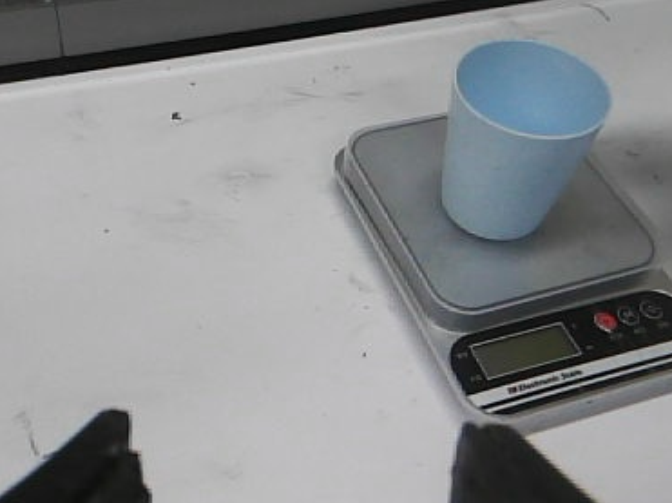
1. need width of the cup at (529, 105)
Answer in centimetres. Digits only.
6.8
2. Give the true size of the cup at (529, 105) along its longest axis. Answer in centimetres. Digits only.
10.0
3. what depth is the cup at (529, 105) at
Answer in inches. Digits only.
18.0
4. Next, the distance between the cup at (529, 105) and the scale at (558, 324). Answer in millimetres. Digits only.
114
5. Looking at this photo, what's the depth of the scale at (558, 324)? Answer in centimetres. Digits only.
45.7
